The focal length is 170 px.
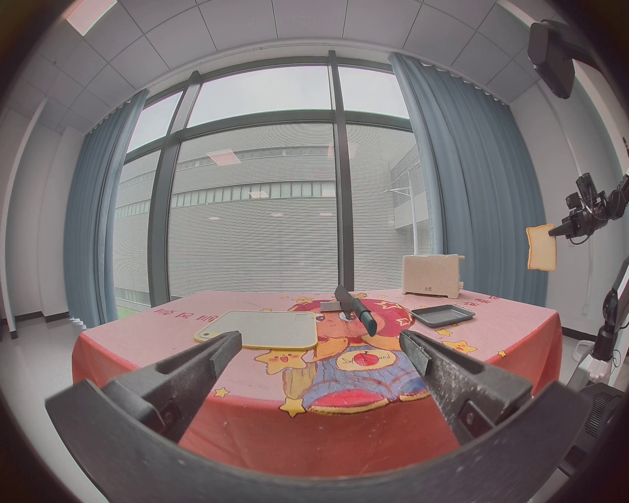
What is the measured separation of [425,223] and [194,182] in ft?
6.17

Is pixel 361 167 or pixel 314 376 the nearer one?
pixel 314 376

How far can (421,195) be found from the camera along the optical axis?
45.62 inches

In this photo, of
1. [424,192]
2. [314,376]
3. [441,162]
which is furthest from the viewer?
[424,192]

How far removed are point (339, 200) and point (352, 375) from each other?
3.403 feet

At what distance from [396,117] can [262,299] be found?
167.3 cm

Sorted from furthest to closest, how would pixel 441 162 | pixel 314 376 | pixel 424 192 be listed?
pixel 424 192, pixel 441 162, pixel 314 376

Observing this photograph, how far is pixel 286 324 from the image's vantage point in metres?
0.40

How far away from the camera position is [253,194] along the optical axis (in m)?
1.20

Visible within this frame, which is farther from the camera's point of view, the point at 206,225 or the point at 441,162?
the point at 206,225

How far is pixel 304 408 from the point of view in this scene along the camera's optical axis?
15.5 centimetres

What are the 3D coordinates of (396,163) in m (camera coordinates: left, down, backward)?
(-0.648, -0.676, -1.169)

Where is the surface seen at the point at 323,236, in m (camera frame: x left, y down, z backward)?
(-0.066, -0.093, -1.200)

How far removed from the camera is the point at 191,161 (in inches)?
47.40

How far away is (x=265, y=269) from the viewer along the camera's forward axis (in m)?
1.20

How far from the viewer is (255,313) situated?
0.47 meters

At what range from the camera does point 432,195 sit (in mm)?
946

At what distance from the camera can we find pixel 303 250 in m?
1.20

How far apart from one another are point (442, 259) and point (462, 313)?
24.9 centimetres

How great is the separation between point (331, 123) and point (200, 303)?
4.910 ft

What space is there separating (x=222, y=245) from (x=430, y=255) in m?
1.29

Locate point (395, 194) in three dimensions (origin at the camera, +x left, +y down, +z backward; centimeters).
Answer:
(-61.0, -41.8, -116.5)
